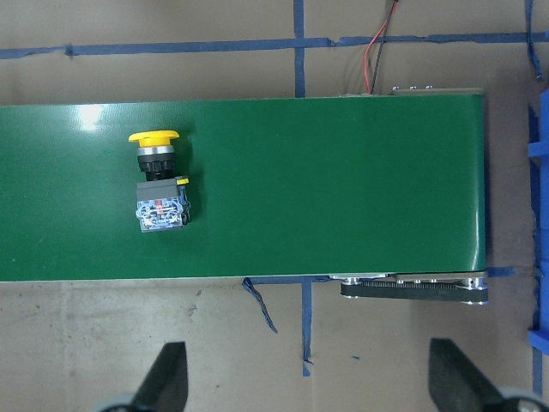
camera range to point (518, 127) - 0.41 metres
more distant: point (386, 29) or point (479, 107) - point (386, 29)
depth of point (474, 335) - 0.41 metres
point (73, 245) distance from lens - 0.34 metres
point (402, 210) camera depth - 0.34 metres
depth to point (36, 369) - 0.41 metres
